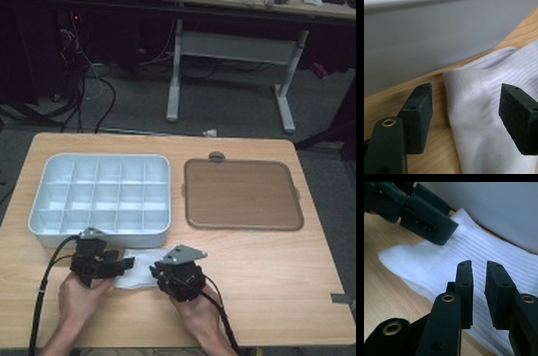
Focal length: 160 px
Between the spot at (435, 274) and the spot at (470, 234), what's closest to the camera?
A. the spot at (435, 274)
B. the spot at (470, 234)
A
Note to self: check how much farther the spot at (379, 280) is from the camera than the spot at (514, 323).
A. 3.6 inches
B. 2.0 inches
A
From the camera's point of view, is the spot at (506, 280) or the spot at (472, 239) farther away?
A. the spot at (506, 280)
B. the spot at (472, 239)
B
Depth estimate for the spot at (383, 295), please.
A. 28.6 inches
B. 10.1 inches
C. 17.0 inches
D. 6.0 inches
D
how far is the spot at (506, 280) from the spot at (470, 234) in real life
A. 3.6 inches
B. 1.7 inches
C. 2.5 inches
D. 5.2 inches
A
